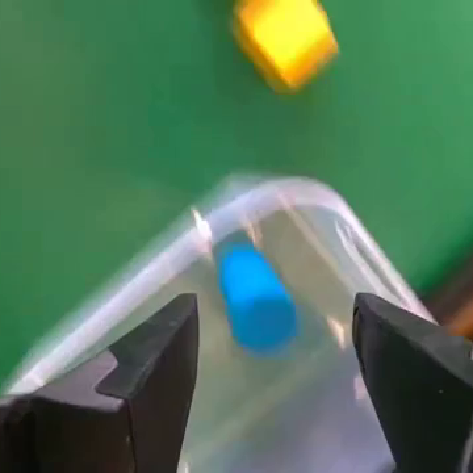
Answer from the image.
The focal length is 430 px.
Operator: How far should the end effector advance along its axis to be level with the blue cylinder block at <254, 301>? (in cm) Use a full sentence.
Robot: Only counting the approach direction, the blue cylinder block at <254, 301> is forward of the fingertip plane by 6.9 cm.
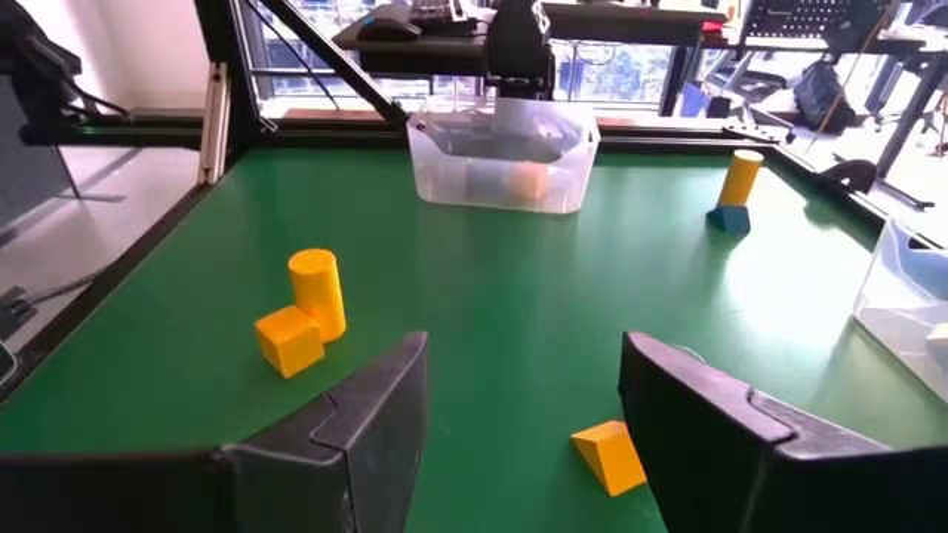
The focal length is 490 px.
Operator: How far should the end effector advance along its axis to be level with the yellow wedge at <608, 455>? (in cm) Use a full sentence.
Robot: Only counting the approach direction, the yellow wedge at <608, 455> is forward of the fingertip plane by 10.9 cm.
